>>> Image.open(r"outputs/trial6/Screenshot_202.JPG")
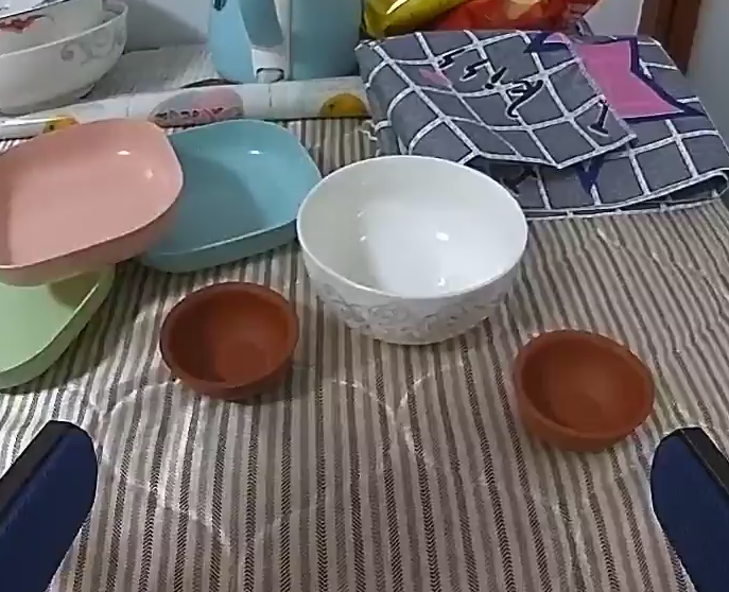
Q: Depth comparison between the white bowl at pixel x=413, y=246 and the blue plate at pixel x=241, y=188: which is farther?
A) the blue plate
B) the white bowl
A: A
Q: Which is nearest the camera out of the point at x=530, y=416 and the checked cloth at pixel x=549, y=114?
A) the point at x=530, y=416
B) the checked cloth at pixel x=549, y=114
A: A
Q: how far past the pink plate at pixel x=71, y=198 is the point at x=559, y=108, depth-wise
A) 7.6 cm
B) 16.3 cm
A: A
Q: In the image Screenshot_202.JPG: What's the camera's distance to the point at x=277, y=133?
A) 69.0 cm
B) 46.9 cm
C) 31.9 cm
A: B
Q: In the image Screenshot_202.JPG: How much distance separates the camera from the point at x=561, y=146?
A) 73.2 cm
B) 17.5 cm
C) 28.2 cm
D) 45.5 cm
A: D
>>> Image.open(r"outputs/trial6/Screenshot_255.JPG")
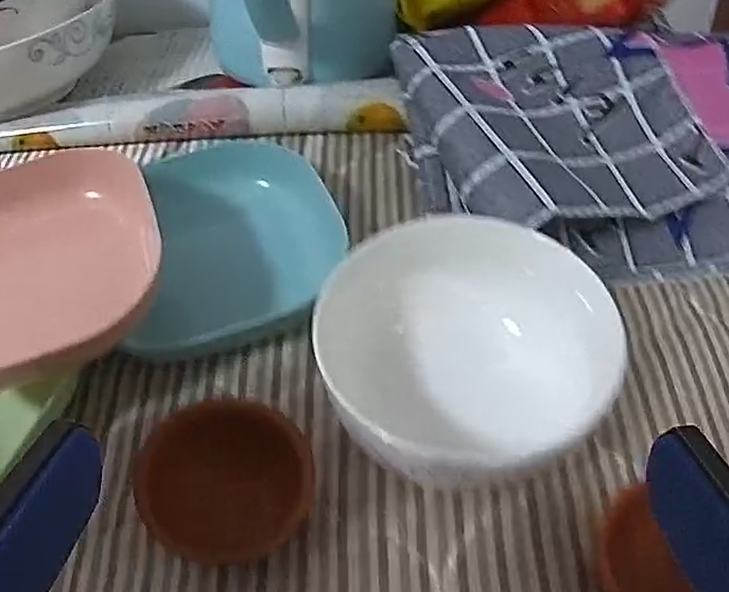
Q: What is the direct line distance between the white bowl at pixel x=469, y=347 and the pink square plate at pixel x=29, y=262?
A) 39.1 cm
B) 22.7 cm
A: B
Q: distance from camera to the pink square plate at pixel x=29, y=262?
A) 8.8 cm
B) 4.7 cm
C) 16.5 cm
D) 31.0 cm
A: D
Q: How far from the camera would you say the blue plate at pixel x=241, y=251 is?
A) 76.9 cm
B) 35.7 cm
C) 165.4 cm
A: B
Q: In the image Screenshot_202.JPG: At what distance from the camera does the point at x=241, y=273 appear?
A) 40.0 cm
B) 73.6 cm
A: A
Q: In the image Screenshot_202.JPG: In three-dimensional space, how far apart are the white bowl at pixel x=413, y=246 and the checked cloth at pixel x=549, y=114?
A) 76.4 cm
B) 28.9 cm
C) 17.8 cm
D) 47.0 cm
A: C
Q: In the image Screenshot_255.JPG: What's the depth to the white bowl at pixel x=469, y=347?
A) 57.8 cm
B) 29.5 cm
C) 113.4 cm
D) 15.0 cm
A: B
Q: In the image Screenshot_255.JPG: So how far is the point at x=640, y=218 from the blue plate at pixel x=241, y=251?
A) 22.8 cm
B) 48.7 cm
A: A
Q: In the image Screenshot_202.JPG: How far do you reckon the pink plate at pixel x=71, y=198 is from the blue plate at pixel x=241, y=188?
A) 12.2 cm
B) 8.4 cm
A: A
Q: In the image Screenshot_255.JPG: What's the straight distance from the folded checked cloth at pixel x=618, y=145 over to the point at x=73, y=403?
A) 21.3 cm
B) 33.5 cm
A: B
